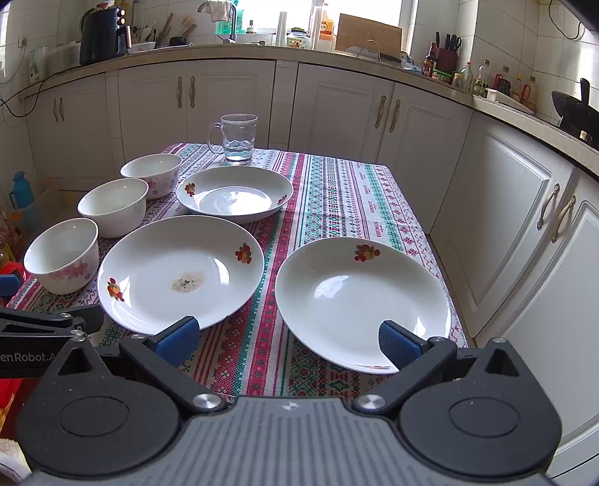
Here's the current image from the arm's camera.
- the point at (147, 328) camera depth (m): 0.222
- the point at (103, 152) behind the point at (171, 165) (depth) (m): 0.695
- the point at (153, 323) observed depth (m): 0.237
- the point at (215, 303) or the point at (61, 196) farther away: point at (61, 196)
- depth at the point at (520, 241) (m): 0.617
- real distance the point at (215, 303) to the point at (520, 241) (m): 0.838
- real distance the point at (147, 328) to the point at (153, 323) (m): 0.014
